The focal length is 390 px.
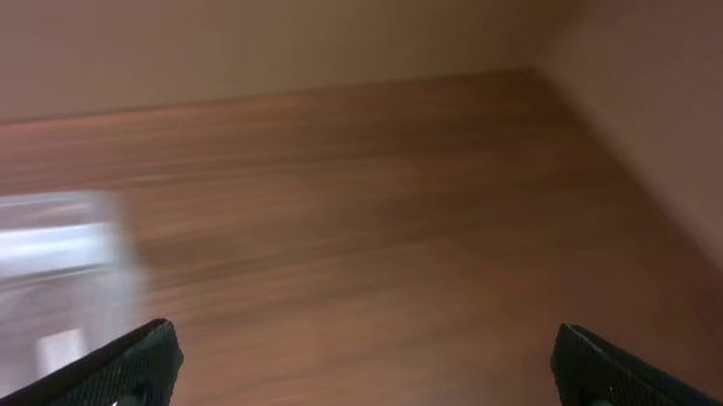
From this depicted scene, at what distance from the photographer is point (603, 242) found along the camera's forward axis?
453 millimetres

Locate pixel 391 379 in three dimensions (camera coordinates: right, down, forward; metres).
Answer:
(0.025, 0.148, 0.326)

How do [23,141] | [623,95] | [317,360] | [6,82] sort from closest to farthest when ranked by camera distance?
[317,360], [6,82], [23,141], [623,95]

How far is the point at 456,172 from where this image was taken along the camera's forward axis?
478mm

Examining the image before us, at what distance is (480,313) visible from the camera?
0.374m

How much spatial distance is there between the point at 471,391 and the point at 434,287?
0.096 metres

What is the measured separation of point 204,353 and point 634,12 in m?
0.640

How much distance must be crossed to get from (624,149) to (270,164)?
0.493m

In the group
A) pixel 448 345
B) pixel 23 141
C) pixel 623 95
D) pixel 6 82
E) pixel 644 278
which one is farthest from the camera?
pixel 623 95

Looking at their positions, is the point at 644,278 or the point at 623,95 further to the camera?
the point at 623,95

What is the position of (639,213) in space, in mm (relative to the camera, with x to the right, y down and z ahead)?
(358, 14, 491)

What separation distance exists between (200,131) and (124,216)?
0.422 feet

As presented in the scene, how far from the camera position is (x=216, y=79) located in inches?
17.96

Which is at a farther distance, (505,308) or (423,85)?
(423,85)

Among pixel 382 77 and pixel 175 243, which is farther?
pixel 382 77

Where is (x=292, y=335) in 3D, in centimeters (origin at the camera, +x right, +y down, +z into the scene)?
(-5.9, 11.4, 33.4)

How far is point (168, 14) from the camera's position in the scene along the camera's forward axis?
0.376 meters

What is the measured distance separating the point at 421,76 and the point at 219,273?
1.315 ft

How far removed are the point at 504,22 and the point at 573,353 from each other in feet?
1.843

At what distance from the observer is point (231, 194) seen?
0.404m

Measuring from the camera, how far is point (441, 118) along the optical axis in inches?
20.94

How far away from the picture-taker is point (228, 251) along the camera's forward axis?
0.368m

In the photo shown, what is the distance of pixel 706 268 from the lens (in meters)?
0.456
